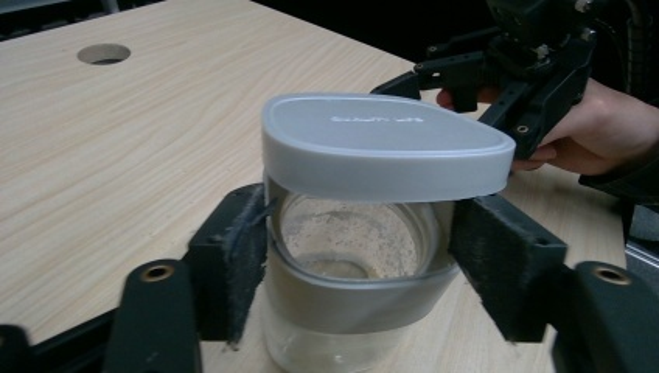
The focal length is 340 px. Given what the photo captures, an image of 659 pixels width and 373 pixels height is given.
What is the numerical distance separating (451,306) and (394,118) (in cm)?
15.9

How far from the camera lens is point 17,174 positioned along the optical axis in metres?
0.234

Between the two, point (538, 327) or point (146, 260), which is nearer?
point (538, 327)

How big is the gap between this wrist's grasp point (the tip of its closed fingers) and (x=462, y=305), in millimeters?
141

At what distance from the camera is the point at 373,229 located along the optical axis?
99 mm

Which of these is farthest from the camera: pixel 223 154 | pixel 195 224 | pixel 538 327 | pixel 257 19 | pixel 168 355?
pixel 257 19

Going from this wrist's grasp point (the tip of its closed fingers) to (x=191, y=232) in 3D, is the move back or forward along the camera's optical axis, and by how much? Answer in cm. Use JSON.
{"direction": "forward", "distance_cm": 10.8}

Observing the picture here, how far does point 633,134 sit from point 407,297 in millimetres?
222

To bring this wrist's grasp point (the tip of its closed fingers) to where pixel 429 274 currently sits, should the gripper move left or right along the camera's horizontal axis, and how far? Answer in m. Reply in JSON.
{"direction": "right", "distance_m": 0.017}

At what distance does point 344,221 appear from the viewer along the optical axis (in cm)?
9.8

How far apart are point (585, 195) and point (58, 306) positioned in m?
0.403

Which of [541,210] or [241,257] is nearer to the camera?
[241,257]

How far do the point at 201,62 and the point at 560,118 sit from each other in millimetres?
340

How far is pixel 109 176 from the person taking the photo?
244 mm

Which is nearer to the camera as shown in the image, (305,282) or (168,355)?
(168,355)

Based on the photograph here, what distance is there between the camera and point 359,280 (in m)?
0.085

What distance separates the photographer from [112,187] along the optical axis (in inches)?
9.35

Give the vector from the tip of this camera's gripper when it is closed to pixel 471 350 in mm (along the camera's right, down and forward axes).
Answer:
(73, 87, 80)

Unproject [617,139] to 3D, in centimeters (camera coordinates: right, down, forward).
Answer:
(18.5, -3.1, 21.5)

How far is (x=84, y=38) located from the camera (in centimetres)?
37.3

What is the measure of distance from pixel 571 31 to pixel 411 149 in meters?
0.175

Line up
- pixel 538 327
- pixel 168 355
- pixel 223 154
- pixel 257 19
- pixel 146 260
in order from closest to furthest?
pixel 168 355, pixel 538 327, pixel 146 260, pixel 223 154, pixel 257 19

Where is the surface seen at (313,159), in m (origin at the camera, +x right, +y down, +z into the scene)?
(-0.004, -0.006, 0.073)

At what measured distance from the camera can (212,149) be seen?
0.911 feet

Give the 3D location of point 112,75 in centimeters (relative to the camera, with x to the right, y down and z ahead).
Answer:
(-21.5, -11.0, 33.1)

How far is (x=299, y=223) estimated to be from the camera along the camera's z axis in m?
0.096

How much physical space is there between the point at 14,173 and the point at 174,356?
0.274 meters
